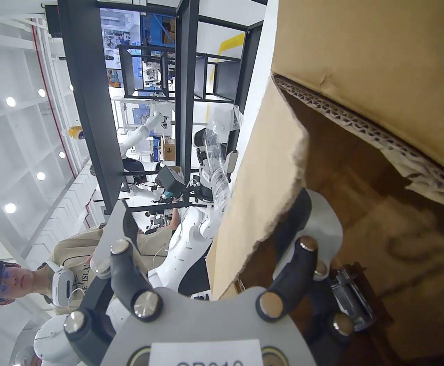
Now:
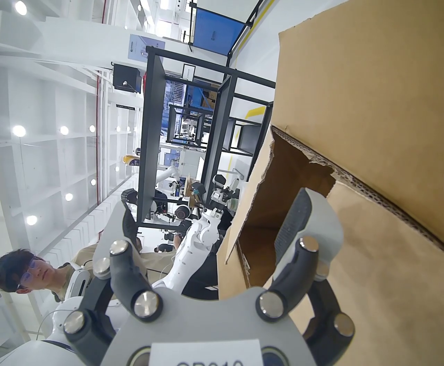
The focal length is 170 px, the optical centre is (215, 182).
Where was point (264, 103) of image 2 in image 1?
[241, 27]
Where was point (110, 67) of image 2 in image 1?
[41, 11]
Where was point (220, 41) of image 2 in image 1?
out of view
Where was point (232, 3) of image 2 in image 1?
out of view
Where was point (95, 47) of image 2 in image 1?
out of view
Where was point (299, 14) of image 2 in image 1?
out of view
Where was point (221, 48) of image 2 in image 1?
out of view
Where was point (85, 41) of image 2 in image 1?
out of view
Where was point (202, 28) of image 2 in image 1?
out of view
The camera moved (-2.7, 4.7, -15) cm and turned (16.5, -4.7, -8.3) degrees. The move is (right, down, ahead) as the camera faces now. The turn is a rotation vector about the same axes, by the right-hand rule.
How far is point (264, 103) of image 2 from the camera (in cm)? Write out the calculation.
Same point in image 1: (241, 27)
Lens distortion: too large to triangulate
Depth ≈ 107.7 cm
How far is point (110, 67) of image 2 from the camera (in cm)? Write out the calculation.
Same point in image 1: (41, 11)
Lens distortion: too large to triangulate
Depth ≈ 338.9 cm
